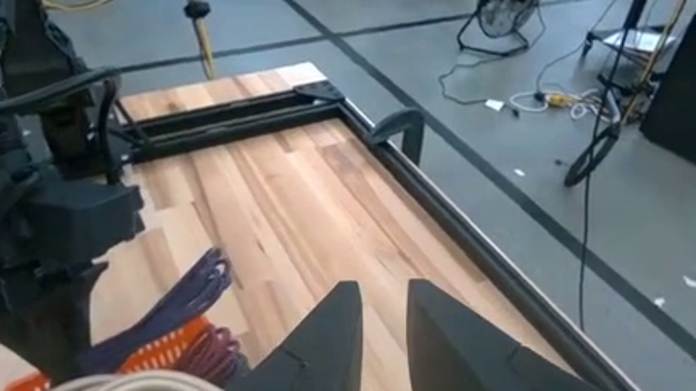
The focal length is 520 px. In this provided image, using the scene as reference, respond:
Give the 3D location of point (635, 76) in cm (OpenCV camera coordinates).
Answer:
(151.7, -62.8, 279.1)

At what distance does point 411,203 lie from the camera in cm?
65.2

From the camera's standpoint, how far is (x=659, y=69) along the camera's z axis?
8.625 feet

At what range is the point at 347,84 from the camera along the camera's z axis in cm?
271.8

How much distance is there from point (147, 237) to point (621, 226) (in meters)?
1.858

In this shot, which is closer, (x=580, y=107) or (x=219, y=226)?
(x=219, y=226)

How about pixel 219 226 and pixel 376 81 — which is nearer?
pixel 219 226

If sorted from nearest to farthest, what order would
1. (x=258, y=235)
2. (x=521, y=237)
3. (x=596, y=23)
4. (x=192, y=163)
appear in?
(x=258, y=235) < (x=192, y=163) < (x=521, y=237) < (x=596, y=23)

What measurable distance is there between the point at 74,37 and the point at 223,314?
3000 mm

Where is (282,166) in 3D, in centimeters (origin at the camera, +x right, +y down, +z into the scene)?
(-8.7, -3.8, 69.5)

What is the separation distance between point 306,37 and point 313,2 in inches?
23.23

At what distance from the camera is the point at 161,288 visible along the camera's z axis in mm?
522

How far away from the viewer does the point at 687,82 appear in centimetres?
221.9

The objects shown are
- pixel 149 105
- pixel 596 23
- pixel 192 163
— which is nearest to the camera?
pixel 192 163

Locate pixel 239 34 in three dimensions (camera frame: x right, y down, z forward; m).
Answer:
(-0.654, -0.964, 3.141)

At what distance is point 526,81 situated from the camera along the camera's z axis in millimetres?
2864

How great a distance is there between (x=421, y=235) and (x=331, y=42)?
8.849 ft

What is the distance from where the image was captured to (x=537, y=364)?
0.070m

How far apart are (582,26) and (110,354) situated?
381.0 centimetres

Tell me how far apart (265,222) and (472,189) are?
1593 millimetres

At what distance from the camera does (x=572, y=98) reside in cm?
270.4

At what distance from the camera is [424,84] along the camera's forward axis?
2.767 meters
